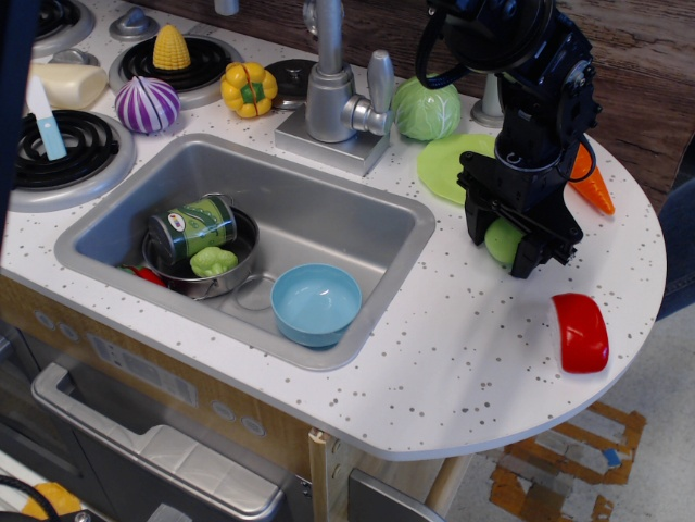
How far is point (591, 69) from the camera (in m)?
0.342
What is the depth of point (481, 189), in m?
0.463
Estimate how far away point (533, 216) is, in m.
0.429
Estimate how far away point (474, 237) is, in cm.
49.7
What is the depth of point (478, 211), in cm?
46.9
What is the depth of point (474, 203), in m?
0.466
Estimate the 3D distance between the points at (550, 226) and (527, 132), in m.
0.073
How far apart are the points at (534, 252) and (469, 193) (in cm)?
6.3
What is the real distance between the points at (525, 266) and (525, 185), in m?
0.071
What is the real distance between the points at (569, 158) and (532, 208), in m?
0.039
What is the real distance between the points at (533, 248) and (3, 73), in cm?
36.1
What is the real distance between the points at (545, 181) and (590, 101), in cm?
6.5
